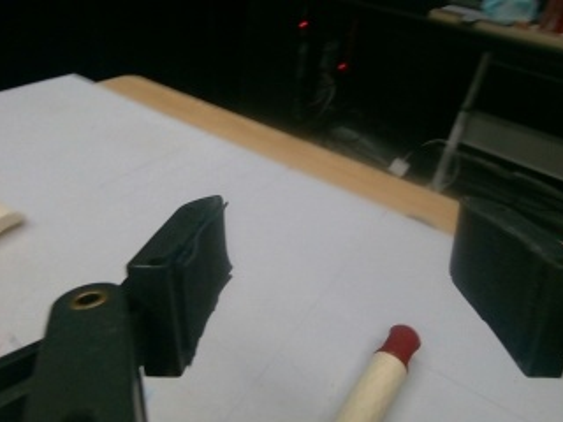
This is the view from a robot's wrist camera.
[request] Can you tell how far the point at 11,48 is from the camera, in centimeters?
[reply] 114 centimeters
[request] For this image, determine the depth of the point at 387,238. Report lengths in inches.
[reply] 14 inches
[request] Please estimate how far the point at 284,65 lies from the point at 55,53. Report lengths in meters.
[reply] 0.78 meters
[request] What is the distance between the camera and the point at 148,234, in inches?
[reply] 13 inches
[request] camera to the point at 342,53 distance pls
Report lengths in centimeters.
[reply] 188 centimeters
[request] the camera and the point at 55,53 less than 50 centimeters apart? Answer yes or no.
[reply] No
